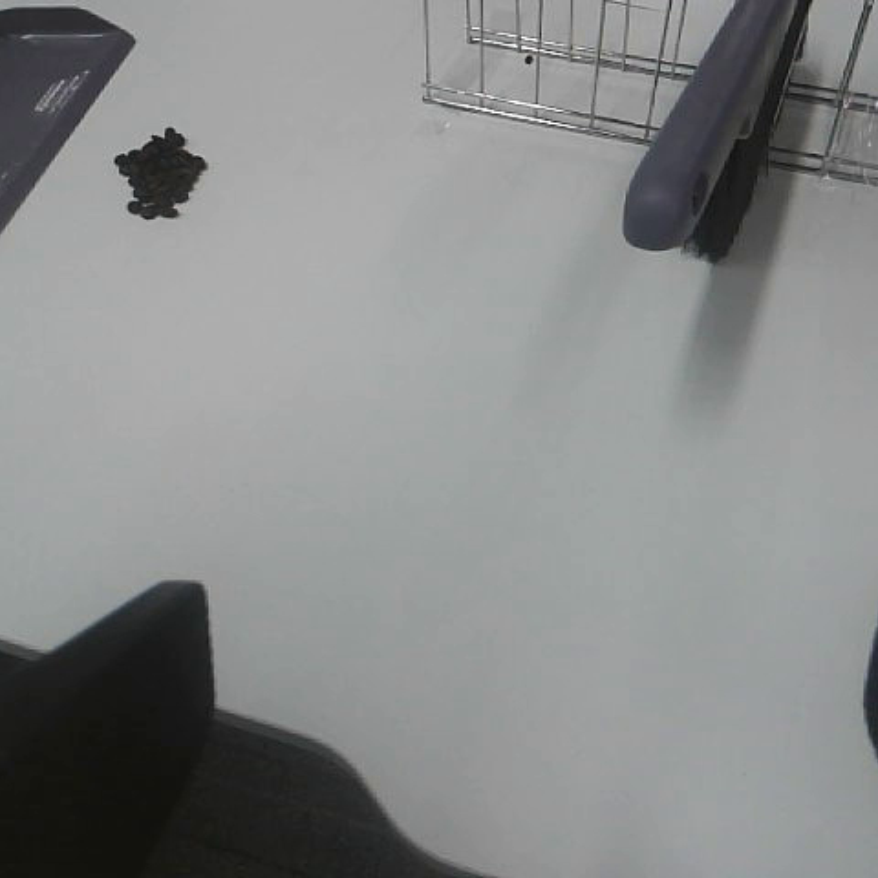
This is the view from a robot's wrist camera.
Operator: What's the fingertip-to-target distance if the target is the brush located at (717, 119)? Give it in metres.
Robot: 0.297
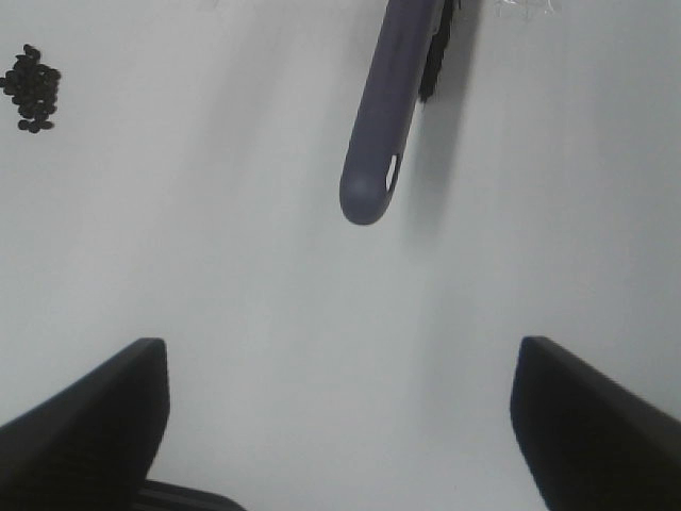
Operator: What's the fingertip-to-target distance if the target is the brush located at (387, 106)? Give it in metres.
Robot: 0.184
